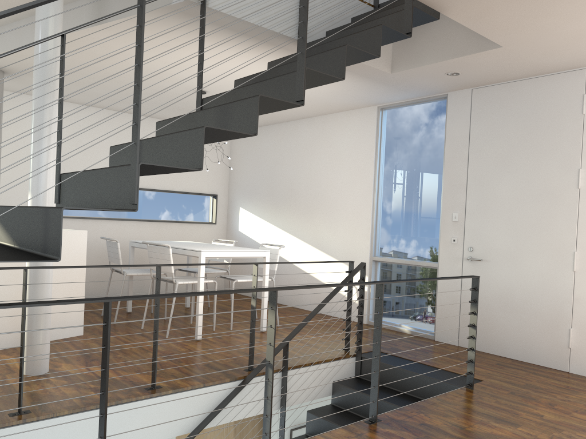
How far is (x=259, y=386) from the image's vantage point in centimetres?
329

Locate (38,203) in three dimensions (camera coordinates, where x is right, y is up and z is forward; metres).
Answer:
(-1.51, 0.17, 3.00)

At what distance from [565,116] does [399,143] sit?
5.09 feet

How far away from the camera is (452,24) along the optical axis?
3598 millimetres

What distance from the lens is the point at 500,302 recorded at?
4.06 m

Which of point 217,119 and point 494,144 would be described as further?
point 494,144

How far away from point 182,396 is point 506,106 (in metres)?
3.26

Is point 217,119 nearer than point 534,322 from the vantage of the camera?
Yes

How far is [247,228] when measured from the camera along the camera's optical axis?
6.68 m

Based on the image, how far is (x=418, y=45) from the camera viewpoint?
3.82m

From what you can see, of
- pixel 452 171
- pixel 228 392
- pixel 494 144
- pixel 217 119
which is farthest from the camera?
pixel 452 171

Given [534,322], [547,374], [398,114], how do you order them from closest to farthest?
[547,374] < [534,322] < [398,114]

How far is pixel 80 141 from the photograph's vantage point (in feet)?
18.7

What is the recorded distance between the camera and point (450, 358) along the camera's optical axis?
3.91 metres

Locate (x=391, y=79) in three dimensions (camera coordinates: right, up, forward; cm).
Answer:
(81, 126, 417)

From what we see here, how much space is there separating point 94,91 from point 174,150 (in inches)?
138

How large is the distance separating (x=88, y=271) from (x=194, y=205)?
1.64 meters

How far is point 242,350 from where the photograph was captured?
12.6ft

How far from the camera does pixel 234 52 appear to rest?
3.67 meters

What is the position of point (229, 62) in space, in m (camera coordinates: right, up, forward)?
(-0.49, 1.32, 3.92)

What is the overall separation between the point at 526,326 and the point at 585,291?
508 mm

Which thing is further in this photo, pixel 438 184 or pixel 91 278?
pixel 91 278

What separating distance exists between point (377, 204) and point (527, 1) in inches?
104
